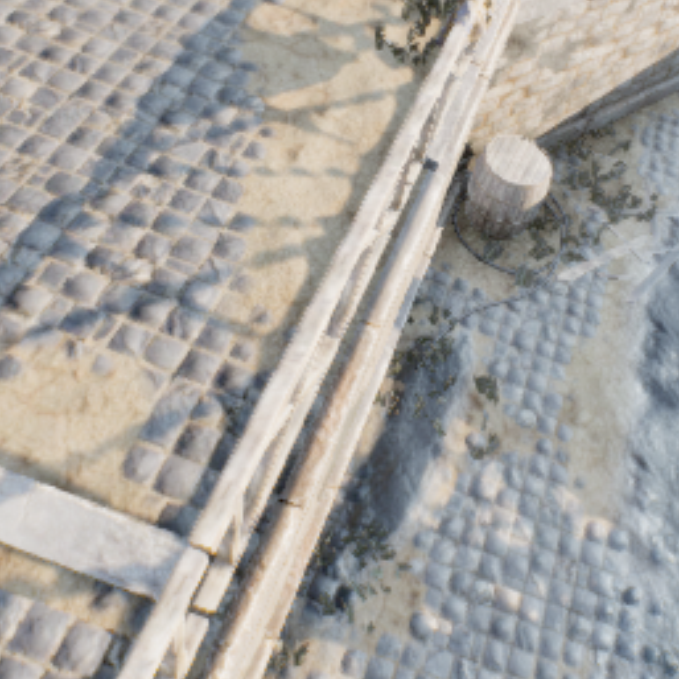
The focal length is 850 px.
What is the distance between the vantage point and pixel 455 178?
11250 millimetres

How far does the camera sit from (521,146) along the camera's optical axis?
10.6 metres

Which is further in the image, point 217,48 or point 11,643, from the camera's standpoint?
point 217,48

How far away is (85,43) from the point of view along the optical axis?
7.62 metres

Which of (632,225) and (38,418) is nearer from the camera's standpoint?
(38,418)

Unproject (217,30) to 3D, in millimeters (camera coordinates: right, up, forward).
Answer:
(-1136, 2965, 7912)

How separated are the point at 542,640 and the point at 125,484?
4.88 m

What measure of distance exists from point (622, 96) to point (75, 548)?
10444mm

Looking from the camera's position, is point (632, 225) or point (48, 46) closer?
point (48, 46)

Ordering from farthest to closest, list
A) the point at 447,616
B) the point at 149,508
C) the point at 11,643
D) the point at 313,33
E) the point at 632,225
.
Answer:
the point at 632,225 → the point at 447,616 → the point at 313,33 → the point at 149,508 → the point at 11,643

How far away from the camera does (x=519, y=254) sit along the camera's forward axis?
1110cm

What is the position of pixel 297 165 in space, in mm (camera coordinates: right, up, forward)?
(-333, 1505, 7123)

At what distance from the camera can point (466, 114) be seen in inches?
303

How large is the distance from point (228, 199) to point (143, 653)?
3.74 meters

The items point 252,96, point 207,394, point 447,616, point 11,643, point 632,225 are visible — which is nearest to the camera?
point 11,643

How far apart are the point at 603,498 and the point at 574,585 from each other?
3.38 ft

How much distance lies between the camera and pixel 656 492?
9512 millimetres

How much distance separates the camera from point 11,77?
730 centimetres

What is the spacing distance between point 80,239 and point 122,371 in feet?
3.84

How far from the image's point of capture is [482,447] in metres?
9.43

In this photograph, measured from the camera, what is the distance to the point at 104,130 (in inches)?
279

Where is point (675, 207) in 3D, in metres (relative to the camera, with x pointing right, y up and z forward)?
(5.01, 1.97, 11.88)

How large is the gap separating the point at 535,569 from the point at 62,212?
5729mm
